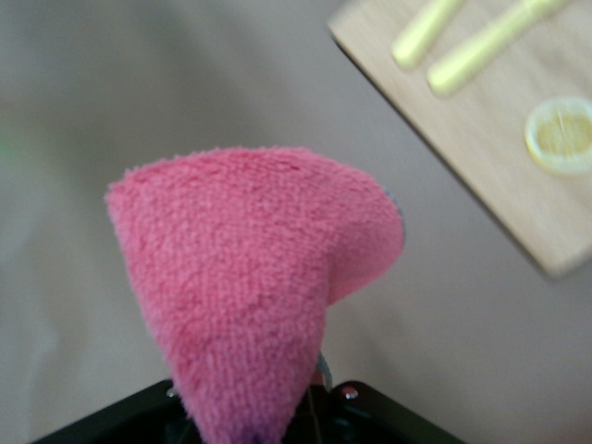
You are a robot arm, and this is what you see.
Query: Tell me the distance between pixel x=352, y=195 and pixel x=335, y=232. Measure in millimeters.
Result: 12mm
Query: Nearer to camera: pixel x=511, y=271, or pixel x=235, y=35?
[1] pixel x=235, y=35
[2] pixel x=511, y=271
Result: 2
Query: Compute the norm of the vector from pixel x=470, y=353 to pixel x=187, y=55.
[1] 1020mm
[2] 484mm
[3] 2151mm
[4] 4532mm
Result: 2
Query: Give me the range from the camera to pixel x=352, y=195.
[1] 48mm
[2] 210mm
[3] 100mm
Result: 3
